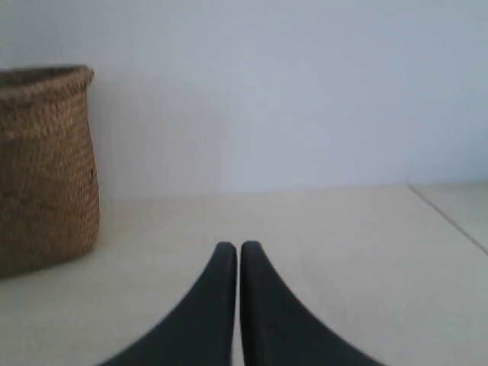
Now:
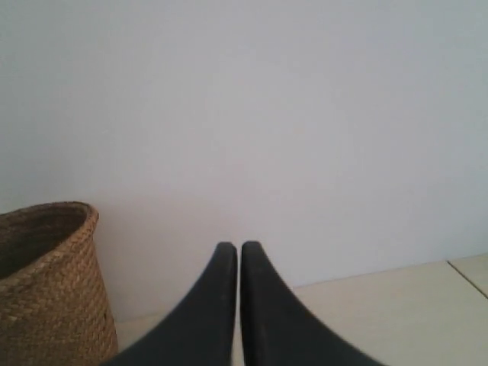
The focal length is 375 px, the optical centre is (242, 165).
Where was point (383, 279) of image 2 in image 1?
[350, 192]
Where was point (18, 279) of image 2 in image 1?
[19, 93]
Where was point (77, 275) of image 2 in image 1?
[70, 118]
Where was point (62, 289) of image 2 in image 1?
[56, 123]
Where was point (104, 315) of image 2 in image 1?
[90, 171]
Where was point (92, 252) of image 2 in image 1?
[85, 107]
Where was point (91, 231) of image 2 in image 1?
[86, 83]
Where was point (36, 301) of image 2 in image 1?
[32, 124]
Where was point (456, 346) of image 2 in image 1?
[407, 236]
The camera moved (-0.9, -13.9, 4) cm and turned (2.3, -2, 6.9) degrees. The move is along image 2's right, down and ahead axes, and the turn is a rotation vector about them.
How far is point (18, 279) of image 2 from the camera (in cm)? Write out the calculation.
Match in image 1: (19, 93)
Lens distortion: small
Without the rotation = (19, 93) rotated by (-2.3, 2, -6.9) degrees = (32, 136)
Shift in y = 136 - 279 = -143 px
Pixels from centre = 136 - 165 = -29 px
Depth = (focal length * move down - pixels from centre * move ahead) / shift = (375 * (-13.9) - (-29) * 4) / (-143) = (-5212.5 - (-116)) / (-143) = -5096.5 / (-143) = 35.6 cm
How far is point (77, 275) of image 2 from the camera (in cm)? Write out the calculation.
Match in image 1: (70, 118)
Lens distortion: small
Without the rotation = (70, 118) rotated by (-2.3, 2, -6.9) degrees = (83, 154)
Shift in y = 154 - 275 = -121 px
Pixels from centre = 154 - 165 = -11 px
Depth = (focal length * move down - pixels from centre * move ahead) / shift = (375 * (-13.9) - (-11) * 4) / (-121) = (-5212.5 - (-44)) / (-121) = -5168.5 / (-121) = 42.7 cm
